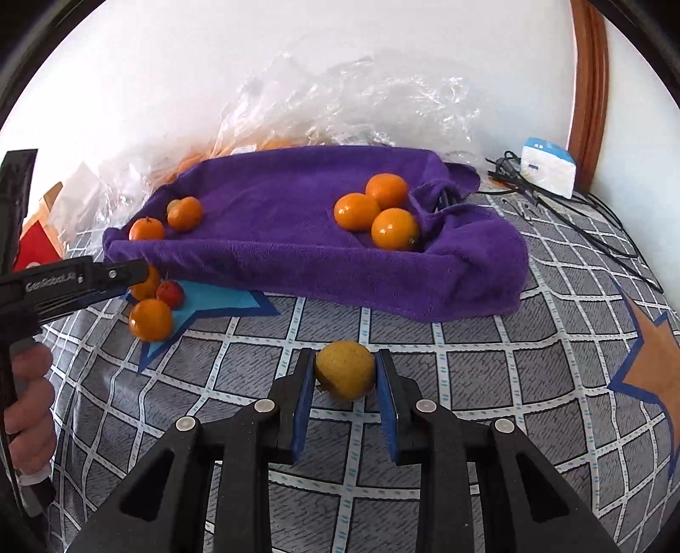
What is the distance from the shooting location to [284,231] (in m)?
0.218

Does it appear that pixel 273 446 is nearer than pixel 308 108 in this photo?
Yes

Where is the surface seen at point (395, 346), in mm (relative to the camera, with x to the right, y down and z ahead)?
(28, 31, 139)

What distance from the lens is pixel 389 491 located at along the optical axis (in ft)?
0.286

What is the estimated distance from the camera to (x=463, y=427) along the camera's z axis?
68mm

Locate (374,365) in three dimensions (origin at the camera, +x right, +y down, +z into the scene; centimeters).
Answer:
(1.3, 3.3, 10.9)

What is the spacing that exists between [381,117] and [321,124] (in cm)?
9.1

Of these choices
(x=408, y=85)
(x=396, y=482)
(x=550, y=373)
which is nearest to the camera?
(x=396, y=482)

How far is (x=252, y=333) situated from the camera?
15.4 cm

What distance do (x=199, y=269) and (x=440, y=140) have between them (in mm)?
363

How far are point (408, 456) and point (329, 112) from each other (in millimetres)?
431

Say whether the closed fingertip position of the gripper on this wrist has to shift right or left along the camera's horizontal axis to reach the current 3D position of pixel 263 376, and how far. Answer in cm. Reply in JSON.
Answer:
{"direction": "left", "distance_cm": 4.6}

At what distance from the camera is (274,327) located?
0.156 meters

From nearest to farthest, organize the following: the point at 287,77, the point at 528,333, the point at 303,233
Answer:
1. the point at 528,333
2. the point at 303,233
3. the point at 287,77

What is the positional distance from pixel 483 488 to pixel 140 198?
0.479 m

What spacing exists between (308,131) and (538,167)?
1.165 feet

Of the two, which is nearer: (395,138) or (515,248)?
(515,248)

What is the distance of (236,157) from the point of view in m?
0.311

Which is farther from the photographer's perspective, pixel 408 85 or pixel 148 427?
pixel 408 85

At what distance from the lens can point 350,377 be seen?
0.339 ft

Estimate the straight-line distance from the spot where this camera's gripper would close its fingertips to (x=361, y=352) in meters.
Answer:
0.022

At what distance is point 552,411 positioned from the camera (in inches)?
3.77

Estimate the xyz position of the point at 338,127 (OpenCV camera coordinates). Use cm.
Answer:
(-1.0, -23.1, 32.2)

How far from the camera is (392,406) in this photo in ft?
0.258

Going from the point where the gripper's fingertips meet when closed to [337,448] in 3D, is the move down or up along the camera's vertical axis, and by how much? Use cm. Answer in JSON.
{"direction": "down", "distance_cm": 3.5}

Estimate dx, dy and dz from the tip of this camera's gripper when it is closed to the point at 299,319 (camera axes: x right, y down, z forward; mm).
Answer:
(-29, -18, 30)

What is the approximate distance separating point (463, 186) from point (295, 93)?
0.302 metres
